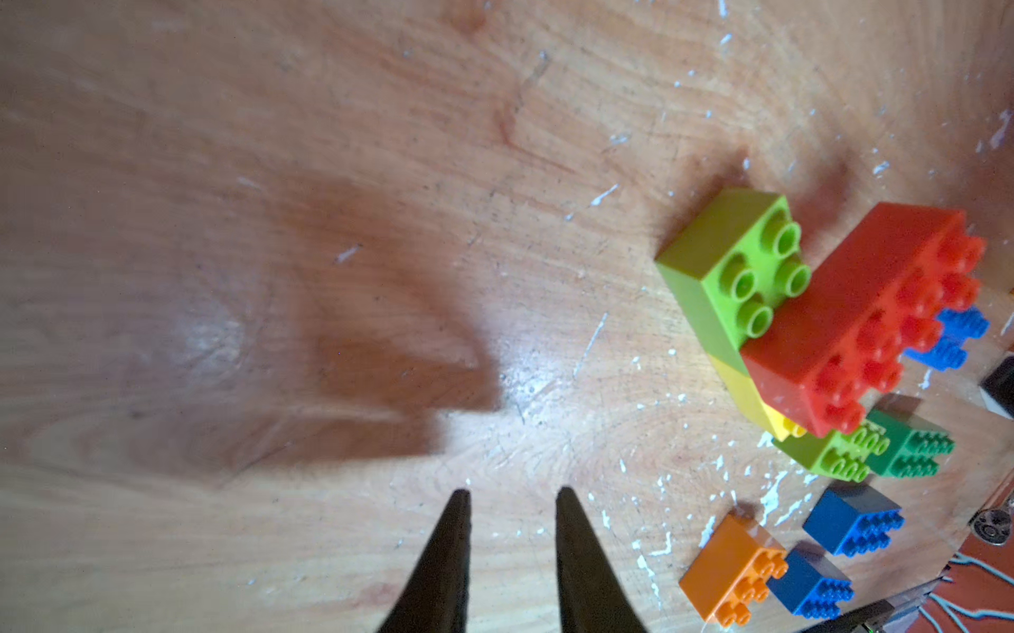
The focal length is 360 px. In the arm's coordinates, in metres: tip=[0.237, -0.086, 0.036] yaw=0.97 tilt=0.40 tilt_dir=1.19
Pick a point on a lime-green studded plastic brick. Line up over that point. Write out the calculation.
Lime-green studded plastic brick: pixel (734, 269)
Where the gripper would land: (485, 449)
Gap right in the picture ≈ 0.066 m
Gap up in the picture ≈ 0.055 m
Picture right, in the arm's axes = (cos(yaw), sin(yaw)) = (cos(0.97), sin(0.97)) = (0.565, 0.825)
Picture up, in the arm's axes = (-sin(yaw), cos(yaw)) = (-0.825, 0.565)
Move = gap right × picture right + gap up × picture up = 0.066 × (0.565, 0.825) + 0.055 × (-0.825, 0.565) = (-0.008, 0.086) m
Goal = tip + move = (0.237, -0.086) + (-0.008, 0.086) = (0.229, 0.000) m
Distance to move = √((-0.008)² + 0.086²) = 0.086 m
Lined up already (within 0.02 m)? 0.086 ≥ 0.02, so no
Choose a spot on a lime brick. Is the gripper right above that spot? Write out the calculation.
Lime brick: pixel (832, 456)
Where the gripper would land: (485, 449)
Gap right in the picture ≈ 0.159 m
Gap up in the picture ≈ -0.039 m
Picture right, in the arm's axes = (cos(yaw), sin(yaw)) = (cos(0.97), sin(0.97)) = (0.565, 0.825)
Picture up, in the arm's axes = (-sin(yaw), cos(yaw)) = (-0.825, 0.565)
Move = gap right × picture right + gap up × picture up = 0.159 × (0.565, 0.825) + (-0.039) × (-0.825, 0.565) = (0.122, 0.109) m
Goal = tip + move = (0.237, -0.086) + (0.122, 0.109) = (0.359, 0.023) m
Distance to move = √(0.122² + 0.109²) = 0.164 m
Lined up (within 0.02 m)? 0.164 ≥ 0.02, so no
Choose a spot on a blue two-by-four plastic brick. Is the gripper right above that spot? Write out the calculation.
Blue two-by-four plastic brick: pixel (853, 517)
Where the gripper would land: (485, 449)
Gap right in the picture ≈ 0.222 m
Gap up in the picture ≈ -0.110 m
Picture right, in the arm's axes = (cos(yaw), sin(yaw)) = (cos(0.97), sin(0.97)) = (0.565, 0.825)
Picture up, in the arm's axes = (-sin(yaw), cos(yaw)) = (-0.825, 0.565)
Move = gap right × picture right + gap up × picture up = 0.222 × (0.565, 0.825) + (-0.110) × (-0.825, 0.565) = (0.216, 0.121) m
Goal = tip + move = (0.237, -0.086) + (0.216, 0.121) = (0.453, 0.035) m
Distance to move = √(0.216² + 0.121²) = 0.248 m
Lined up (within 0.02 m)? 0.248 ≥ 0.02, so no
